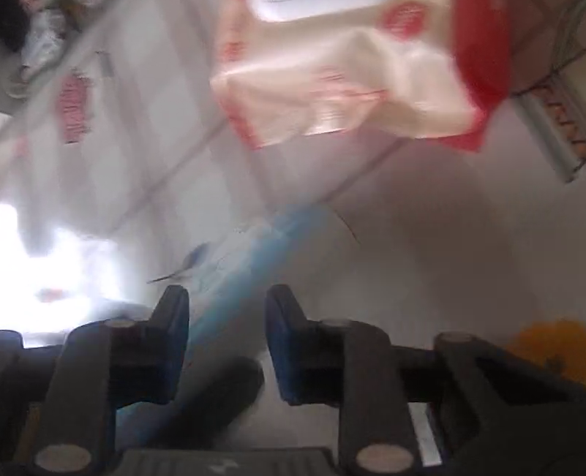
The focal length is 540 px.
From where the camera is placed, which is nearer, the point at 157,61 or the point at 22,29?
the point at 157,61

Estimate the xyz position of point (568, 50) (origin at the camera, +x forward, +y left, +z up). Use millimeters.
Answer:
(178, -105, 66)

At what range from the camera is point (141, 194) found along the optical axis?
33.5cm

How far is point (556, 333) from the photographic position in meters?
0.18

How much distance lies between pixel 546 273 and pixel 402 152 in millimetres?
78

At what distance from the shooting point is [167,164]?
32.2cm

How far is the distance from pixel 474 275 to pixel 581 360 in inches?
2.10

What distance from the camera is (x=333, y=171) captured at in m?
0.24

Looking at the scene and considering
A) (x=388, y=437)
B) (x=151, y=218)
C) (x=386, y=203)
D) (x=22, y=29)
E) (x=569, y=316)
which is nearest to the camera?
(x=388, y=437)

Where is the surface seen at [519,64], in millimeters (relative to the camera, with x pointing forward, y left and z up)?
(190, -88, 63)

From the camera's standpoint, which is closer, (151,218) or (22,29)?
(151,218)

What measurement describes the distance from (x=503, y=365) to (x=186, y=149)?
10.12 inches

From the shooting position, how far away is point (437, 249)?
8.29 inches

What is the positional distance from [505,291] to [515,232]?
0.02m

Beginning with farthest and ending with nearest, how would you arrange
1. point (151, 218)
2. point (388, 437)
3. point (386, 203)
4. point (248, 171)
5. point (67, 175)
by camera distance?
point (67, 175), point (151, 218), point (248, 171), point (386, 203), point (388, 437)

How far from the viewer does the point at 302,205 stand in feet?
0.83

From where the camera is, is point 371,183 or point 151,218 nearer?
point 371,183

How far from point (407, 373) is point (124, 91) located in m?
0.33

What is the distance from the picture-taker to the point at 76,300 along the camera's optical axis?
374mm

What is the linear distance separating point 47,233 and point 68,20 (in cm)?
134.9

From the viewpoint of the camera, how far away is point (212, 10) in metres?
0.31

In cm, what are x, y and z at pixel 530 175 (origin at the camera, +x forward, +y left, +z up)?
(18.9, -8.8, 2.1)

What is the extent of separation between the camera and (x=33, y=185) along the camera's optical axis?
440 mm
